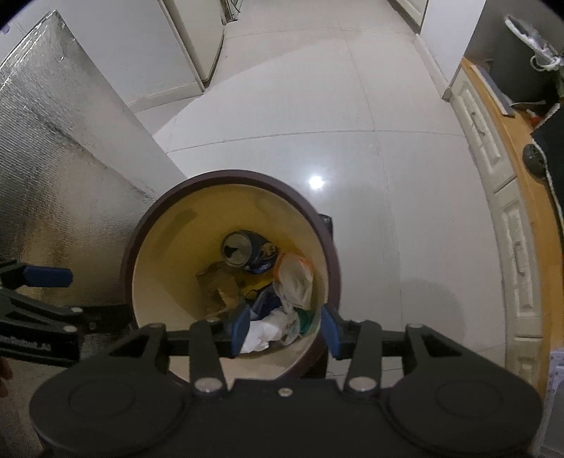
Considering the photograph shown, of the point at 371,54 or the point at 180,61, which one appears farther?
the point at 371,54

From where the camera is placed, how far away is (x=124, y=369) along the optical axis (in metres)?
0.054

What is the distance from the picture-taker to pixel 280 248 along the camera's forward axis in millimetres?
446

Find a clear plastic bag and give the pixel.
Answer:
(294, 280)

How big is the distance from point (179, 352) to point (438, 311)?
2.621ft

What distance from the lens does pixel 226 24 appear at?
3.765ft

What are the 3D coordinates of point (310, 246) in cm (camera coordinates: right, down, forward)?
(2.6, 0.3, 31.8)

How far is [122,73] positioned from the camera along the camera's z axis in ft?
2.521

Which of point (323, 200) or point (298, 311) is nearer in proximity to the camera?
point (298, 311)

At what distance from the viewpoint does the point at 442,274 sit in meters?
0.715

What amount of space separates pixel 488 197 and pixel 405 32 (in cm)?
108.0

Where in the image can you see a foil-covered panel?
(53, 159)

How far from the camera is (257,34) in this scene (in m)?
1.085

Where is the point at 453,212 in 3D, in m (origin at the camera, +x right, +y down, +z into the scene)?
(0.555, -0.106, 0.757)

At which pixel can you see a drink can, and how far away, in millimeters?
(238,251), 403 millimeters

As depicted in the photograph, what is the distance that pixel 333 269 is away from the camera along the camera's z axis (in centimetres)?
23.8

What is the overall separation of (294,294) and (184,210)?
0.216m

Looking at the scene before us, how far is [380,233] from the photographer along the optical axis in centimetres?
76.6

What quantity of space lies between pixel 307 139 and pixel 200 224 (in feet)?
2.128

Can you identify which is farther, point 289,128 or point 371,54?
point 371,54
